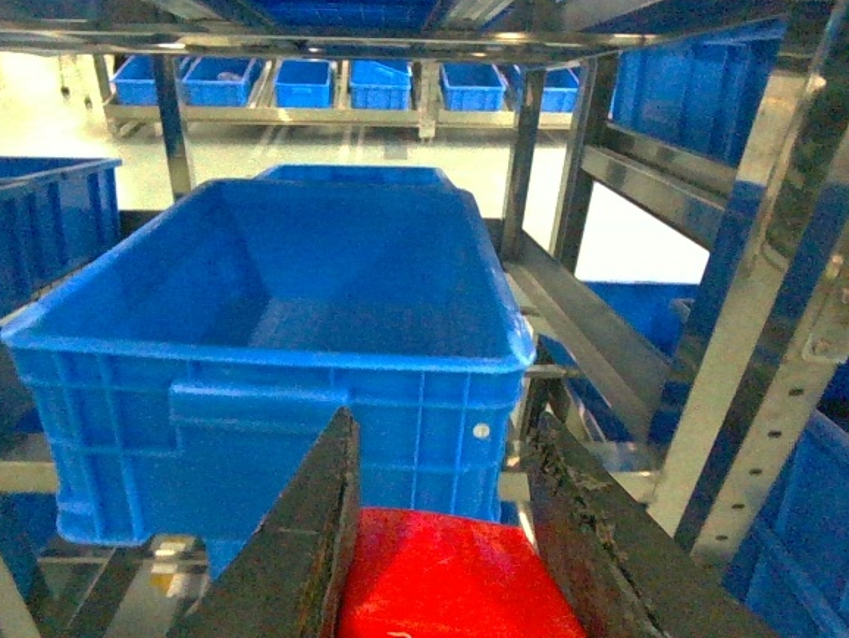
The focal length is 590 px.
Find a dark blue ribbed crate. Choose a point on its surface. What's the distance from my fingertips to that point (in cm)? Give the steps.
Where the fingertips would meet: at (439, 435), depth ≈ 10.1 cm
Dark blue ribbed crate: at (276, 330), depth ≈ 71.8 cm
Forward = object depth - fingertip depth = 71.8 - 10.1 = 61.7 cm
Right of the fingertips ≈ -14.2 cm
Down from the fingertips ≈ 1.2 cm
Distance = sqrt(forward^2 + right^2 + down^2) = sqrt(61.7^2 + (-14.2)^2 + 1.2^2) = 63.3 cm
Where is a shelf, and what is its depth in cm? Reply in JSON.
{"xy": [761, 374], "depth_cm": 51.1}
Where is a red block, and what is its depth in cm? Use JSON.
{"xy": [438, 579], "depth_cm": 7.8}
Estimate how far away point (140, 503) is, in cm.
39.8
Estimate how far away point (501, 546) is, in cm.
8.5
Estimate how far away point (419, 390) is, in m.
0.34
